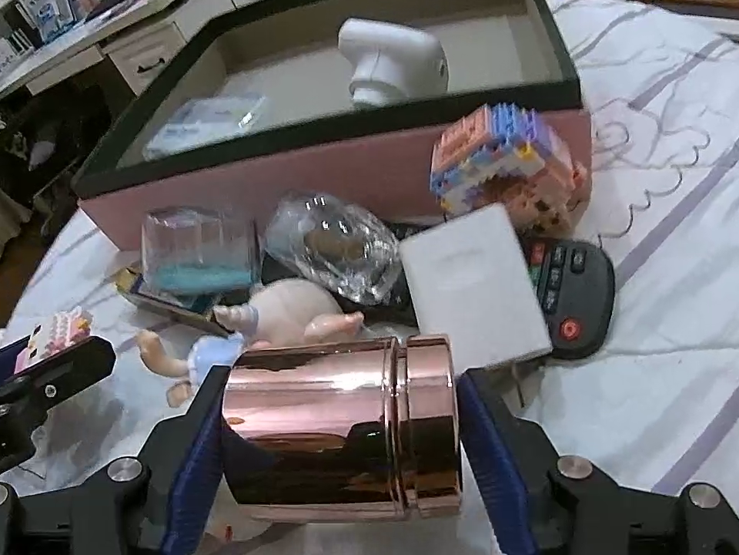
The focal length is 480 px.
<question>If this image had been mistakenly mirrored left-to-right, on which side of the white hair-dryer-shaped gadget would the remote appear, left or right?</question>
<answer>Left</answer>
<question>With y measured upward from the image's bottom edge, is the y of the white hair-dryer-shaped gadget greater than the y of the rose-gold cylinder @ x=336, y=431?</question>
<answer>Yes</answer>
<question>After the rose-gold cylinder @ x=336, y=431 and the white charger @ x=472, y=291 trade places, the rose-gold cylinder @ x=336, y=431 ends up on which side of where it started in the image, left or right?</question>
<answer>Right</answer>
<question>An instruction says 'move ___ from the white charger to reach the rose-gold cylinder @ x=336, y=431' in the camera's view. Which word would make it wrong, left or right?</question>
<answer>Right</answer>
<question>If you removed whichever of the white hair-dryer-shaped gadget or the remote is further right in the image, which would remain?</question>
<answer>The white hair-dryer-shaped gadget</answer>
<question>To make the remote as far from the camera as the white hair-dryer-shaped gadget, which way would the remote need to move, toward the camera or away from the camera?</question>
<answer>Away from the camera</answer>
